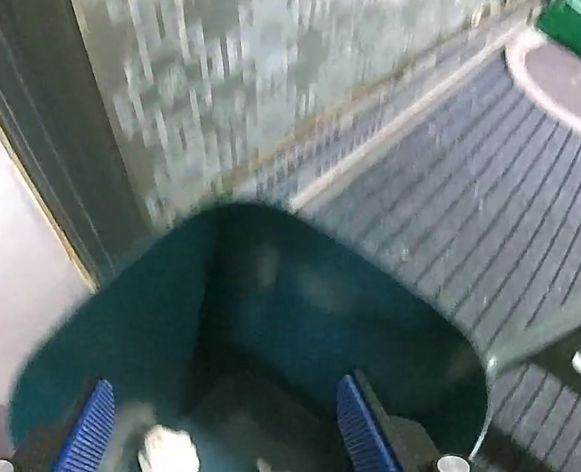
Identify the one closer to the camera: the dark teal trash bin at x=418, y=310 or the point at x=429, y=205.
=> Pretty sure it's the dark teal trash bin at x=418, y=310.
Give me the depth of the point at x=197, y=27. (Unit: centimeters)
=> The camera is 31.8 cm from the point at x=197, y=27.
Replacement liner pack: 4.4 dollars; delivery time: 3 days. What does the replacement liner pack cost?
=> 4.4 dollars.
What's the as-the-crow-flies distance from the dark teal trash bin at x=418, y=310 to the point at x=253, y=438? (Unit: centimeters)
=> Straight line: 28.0 cm.
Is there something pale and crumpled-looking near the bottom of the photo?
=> Yes, there is.
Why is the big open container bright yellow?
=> It isn't yellow; it's dark teal.
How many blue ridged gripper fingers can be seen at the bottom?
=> Two.
In this picture, how far from the camera is the point at x=15, y=128? (Unit: centimeters)
=> It's 22.5 cm away.
